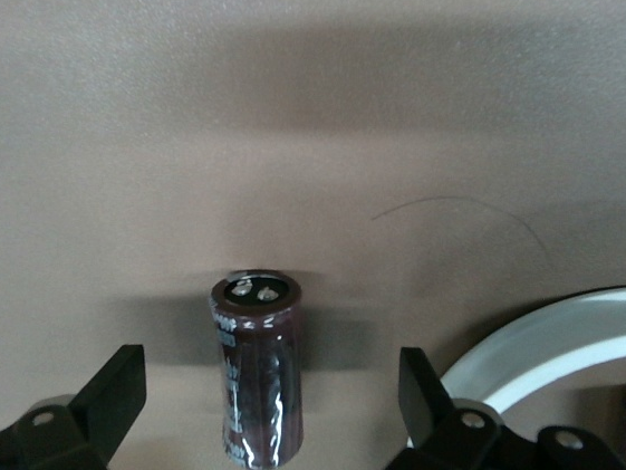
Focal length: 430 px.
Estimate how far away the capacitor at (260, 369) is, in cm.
14.5
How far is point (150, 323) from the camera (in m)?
0.161
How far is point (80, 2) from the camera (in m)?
0.128
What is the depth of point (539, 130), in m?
0.137
